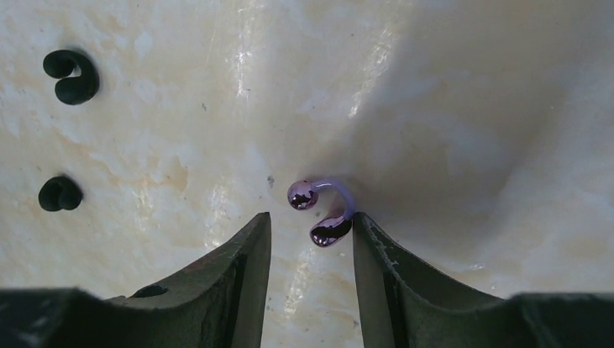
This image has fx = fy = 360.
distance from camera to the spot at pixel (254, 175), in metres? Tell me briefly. The camera sees the spot at pixel (254, 175) at a depth of 0.168 m.
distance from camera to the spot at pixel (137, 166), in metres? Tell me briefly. The camera sees the spot at pixel (137, 166) at a depth of 0.202 m.
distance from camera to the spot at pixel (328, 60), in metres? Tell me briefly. The camera sees the spot at pixel (328, 60) at a depth of 0.129 m.
